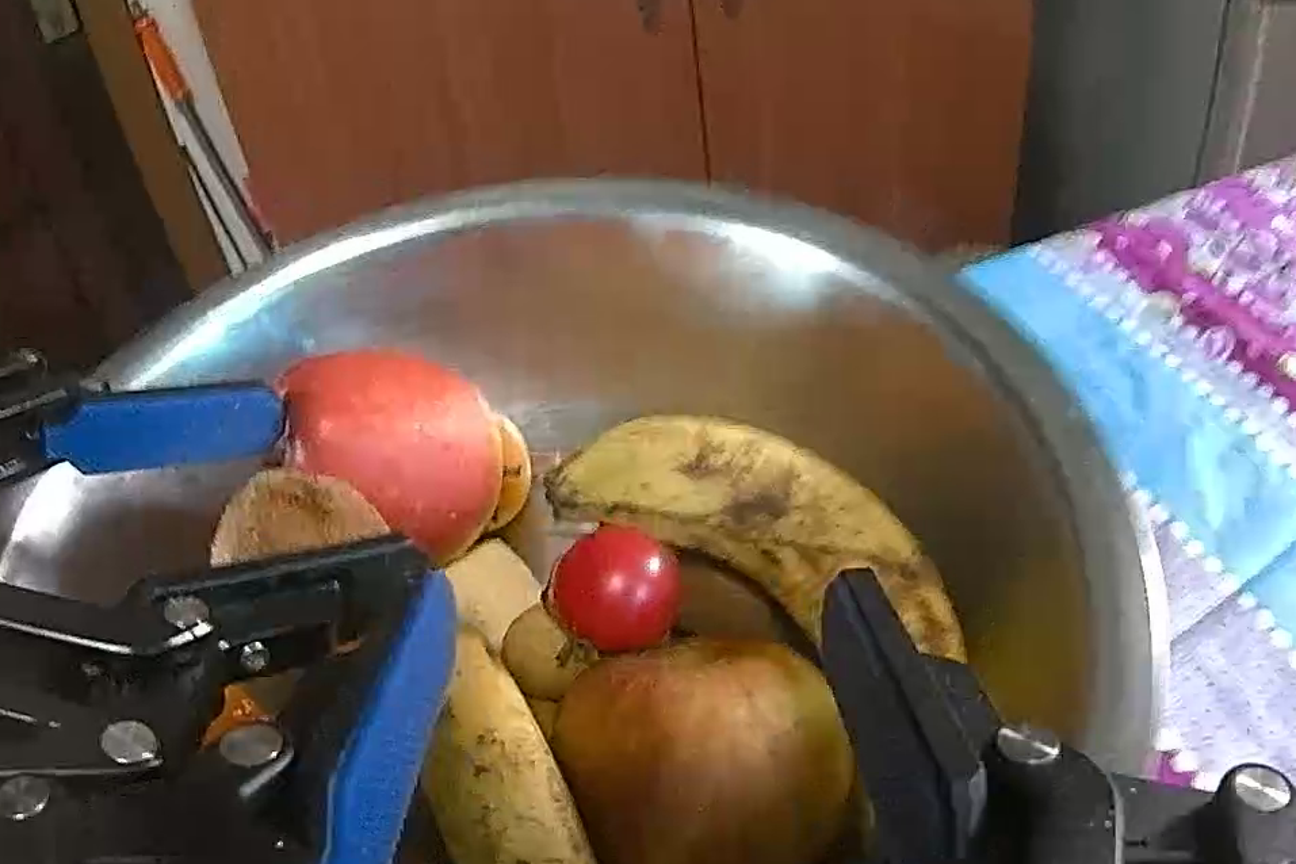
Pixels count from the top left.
From the camera's view, which of left or right makes the statement 'the small red tomato at (618,587) lies to the ___ of the red apple at (392,448)' untrue? -> left
Which side of the red apple at (392,448), left or right as the camera sees it, would you poke so that it slides farther from the small red tomato at (618,587)? -> right
If the picture were mirrored top-to-bottom, would the red apple at (392,448) then sit nearer the bottom edge than the small red tomato at (618,587)? -> yes
